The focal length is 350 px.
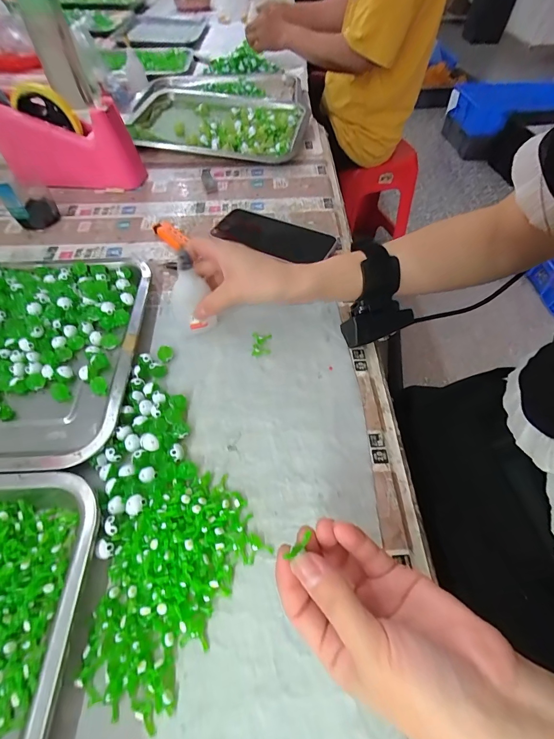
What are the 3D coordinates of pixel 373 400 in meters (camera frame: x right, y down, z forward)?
(0.090, 0.029, 0.326)

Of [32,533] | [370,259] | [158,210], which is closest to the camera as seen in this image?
[32,533]

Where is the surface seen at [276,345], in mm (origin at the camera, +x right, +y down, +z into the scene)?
(-1, -25, 369)

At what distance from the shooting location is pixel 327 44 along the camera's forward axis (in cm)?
93.3

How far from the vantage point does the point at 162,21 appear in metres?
1.18

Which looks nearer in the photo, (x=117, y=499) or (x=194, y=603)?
(x=194, y=603)

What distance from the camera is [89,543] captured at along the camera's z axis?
24.9 centimetres

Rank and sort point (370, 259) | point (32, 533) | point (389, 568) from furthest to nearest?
point (370, 259)
point (32, 533)
point (389, 568)

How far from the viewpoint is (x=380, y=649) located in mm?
154

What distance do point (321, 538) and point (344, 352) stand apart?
0.21 m

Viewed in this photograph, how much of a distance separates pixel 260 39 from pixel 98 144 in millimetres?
721

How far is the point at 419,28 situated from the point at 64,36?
0.80 meters

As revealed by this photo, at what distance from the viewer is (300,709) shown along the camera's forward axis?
0.21 metres

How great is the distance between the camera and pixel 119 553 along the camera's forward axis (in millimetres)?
252

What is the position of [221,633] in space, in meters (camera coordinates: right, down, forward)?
(-0.037, 0.174, 0.229)

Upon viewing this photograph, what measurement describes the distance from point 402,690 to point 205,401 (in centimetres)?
24.6

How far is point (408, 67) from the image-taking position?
91.3 cm

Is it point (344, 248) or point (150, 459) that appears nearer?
point (150, 459)

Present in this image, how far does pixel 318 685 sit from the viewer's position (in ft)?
0.69

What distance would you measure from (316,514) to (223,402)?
13.1 cm

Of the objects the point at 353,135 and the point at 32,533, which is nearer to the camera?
the point at 32,533

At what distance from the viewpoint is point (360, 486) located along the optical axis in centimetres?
28.3

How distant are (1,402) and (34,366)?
45mm
